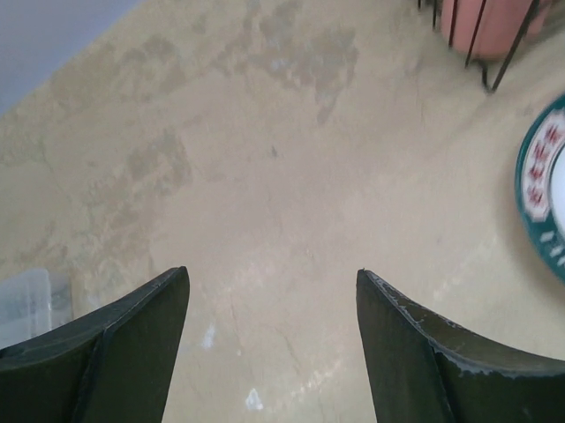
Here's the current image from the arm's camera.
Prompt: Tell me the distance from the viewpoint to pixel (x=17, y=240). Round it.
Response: From the lens, pixel (x=17, y=240) is about 48 centimetres away.

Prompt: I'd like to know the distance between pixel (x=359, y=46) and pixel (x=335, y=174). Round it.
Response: Pixel (x=359, y=46) and pixel (x=335, y=174) are 14 centimetres apart.

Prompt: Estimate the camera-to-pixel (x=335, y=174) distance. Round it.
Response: Looking through the camera, pixel (x=335, y=174) is about 36 centimetres away.

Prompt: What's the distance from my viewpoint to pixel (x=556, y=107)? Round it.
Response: Looking through the camera, pixel (x=556, y=107) is about 29 centimetres away.

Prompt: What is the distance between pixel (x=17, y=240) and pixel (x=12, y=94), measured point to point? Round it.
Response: Pixel (x=17, y=240) and pixel (x=12, y=94) are 23 centimetres apart.

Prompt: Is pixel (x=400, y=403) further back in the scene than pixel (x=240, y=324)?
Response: no

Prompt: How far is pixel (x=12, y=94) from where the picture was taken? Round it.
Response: Along the camera's viewing axis, pixel (x=12, y=94) is 56 centimetres out.

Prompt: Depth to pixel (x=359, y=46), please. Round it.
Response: The distance between the lens and pixel (x=359, y=46) is 40 centimetres.

